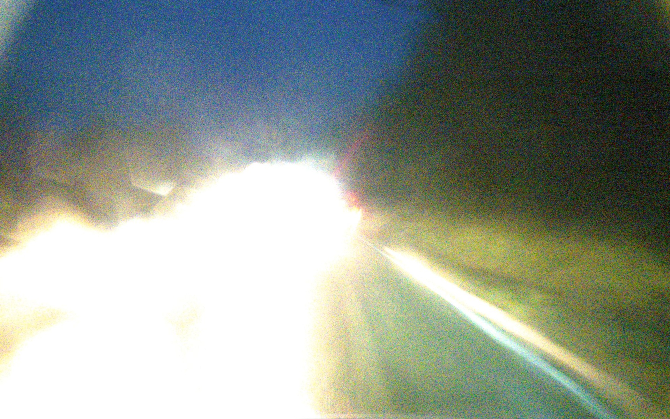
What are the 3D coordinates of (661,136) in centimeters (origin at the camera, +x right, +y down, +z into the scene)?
(730, -151, 1281)

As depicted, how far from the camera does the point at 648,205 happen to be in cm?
1096

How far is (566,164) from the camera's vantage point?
17.3 m

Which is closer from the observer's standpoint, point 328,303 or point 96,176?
point 328,303

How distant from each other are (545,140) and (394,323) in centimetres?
1328

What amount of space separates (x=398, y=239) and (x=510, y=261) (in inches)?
495

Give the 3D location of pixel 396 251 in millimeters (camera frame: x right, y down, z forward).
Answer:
(1849, 1424, 18428)

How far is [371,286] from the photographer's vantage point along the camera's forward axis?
1136 cm

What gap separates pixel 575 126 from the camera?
655 inches

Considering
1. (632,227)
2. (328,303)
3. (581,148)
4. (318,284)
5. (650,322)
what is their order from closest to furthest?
(650,322)
(328,303)
(632,227)
(318,284)
(581,148)

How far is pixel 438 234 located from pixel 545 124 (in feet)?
17.3

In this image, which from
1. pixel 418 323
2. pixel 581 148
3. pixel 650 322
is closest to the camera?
pixel 650 322

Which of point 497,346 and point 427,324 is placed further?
point 427,324

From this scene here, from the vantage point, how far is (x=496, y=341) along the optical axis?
7104mm

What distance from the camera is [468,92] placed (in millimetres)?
25188

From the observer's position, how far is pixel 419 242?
21.6 metres

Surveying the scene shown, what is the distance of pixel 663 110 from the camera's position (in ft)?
44.2

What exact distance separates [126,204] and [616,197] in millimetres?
10322

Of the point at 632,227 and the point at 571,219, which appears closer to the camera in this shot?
the point at 632,227

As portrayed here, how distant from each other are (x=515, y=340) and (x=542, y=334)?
31cm

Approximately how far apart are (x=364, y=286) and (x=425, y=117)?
2633 centimetres

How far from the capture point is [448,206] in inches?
1067

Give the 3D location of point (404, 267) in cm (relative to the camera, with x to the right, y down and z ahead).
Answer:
(169, 155, 1489)
